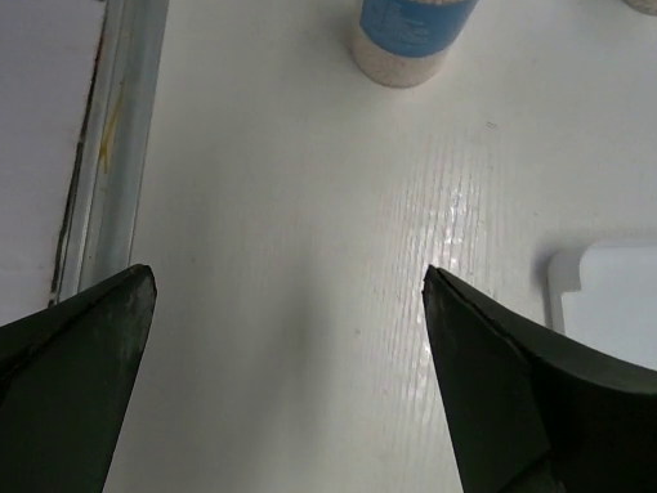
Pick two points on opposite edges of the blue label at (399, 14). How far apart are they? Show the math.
Actual size ~ 4.8 cm
Endpoints: (362, 8), (462, 26)
Size in the image = sqrt((462 - 362)**2 + (26 - 8)**2) = 102 px
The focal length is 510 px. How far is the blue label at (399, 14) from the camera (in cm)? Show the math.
Distance from the camera = focal length * actual size / size in the image = 510 * 4.8 / 102 = 24.0 cm
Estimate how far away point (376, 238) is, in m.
0.290
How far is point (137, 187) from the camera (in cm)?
29.8
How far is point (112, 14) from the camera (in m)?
0.313
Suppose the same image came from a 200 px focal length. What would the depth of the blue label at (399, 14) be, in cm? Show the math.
Distance from the camera = focal length * actual size / size in the image = 200 * 4.8 / 102 = 9.4 cm
